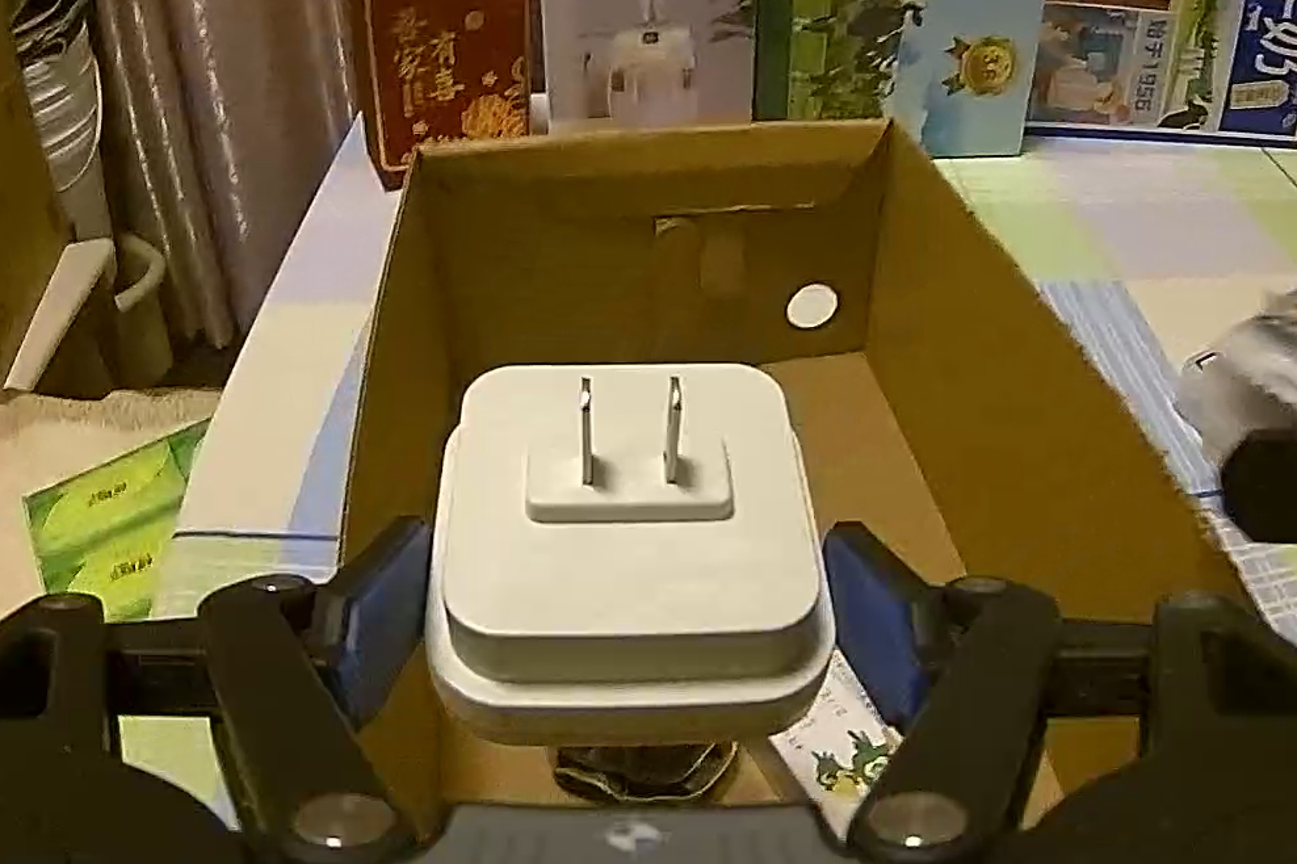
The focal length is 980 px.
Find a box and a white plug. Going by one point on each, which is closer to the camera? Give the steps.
Box: pixel (986, 310), depth ≈ 34.4 cm
White plug: pixel (625, 540), depth ≈ 13.3 cm
Depths: 13.3 < 34.4
Closer to the camera: white plug
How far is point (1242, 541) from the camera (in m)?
0.373
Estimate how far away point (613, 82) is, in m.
0.621
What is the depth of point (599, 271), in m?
0.445
